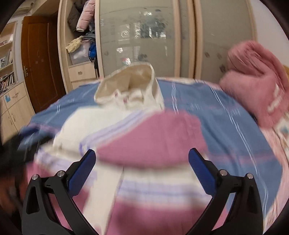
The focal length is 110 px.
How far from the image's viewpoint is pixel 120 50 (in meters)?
0.948

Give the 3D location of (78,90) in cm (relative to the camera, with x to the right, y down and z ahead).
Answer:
(-55.0, -23.5, 81.5)

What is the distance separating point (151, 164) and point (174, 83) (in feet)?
2.443

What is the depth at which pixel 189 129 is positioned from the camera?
25.2cm

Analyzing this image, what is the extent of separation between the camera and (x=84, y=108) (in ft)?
1.277

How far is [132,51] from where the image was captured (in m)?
0.948

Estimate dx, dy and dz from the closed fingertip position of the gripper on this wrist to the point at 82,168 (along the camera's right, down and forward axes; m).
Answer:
(-0.053, 0.008, -0.049)

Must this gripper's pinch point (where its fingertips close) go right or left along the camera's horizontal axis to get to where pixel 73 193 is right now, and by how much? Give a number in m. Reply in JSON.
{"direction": "left", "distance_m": 0.053}

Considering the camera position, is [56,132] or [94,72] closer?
[56,132]

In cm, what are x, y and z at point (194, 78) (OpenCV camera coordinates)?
(54.0, -42.1, 102.8)

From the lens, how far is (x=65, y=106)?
52.0 centimetres

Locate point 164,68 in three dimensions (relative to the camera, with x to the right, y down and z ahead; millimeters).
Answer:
(212, -486, 1005)

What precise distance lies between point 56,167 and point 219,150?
0.488m

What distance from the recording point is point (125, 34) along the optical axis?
84.9 cm

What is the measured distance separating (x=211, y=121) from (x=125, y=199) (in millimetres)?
429

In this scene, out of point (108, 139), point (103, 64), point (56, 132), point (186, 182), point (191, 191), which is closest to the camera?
point (191, 191)

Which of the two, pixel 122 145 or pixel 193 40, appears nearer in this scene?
pixel 122 145

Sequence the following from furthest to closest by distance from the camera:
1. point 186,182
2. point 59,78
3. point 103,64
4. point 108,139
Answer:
1. point 59,78
2. point 103,64
3. point 108,139
4. point 186,182

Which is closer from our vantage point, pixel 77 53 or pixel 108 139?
pixel 108 139

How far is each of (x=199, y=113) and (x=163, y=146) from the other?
32.0 centimetres

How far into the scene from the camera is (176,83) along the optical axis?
839mm

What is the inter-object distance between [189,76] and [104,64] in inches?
35.39

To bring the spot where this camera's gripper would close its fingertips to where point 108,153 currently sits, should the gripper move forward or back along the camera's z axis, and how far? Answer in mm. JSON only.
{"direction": "forward", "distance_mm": 107}

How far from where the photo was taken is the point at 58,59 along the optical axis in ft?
5.170

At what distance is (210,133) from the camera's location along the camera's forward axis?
1.167 feet

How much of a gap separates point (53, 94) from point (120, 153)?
7.604 ft

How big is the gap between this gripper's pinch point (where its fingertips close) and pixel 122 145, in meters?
0.133
